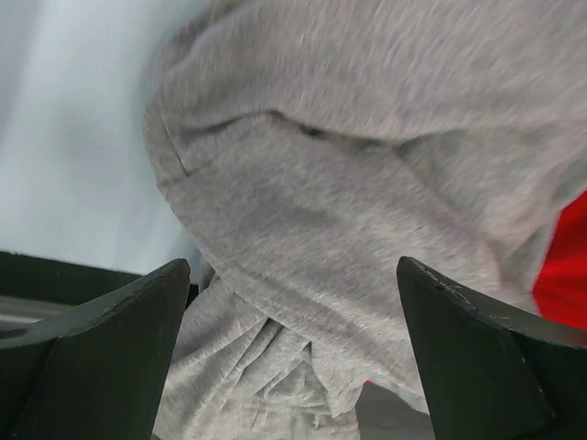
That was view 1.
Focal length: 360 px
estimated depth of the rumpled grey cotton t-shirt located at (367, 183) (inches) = 7.7
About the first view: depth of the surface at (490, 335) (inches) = 3.1
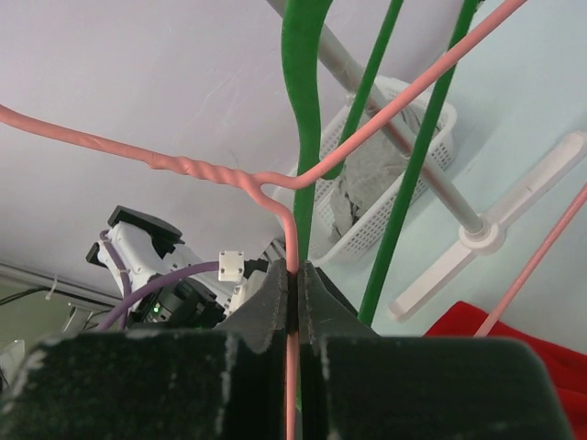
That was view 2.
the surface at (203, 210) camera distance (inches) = 31.2
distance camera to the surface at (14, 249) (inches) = 26.1
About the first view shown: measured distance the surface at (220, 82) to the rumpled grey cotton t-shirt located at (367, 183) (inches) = 3.6
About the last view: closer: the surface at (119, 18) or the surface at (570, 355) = surface at (570, 355)
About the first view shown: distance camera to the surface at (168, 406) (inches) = 9.3
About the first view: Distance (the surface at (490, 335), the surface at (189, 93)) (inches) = 6.7
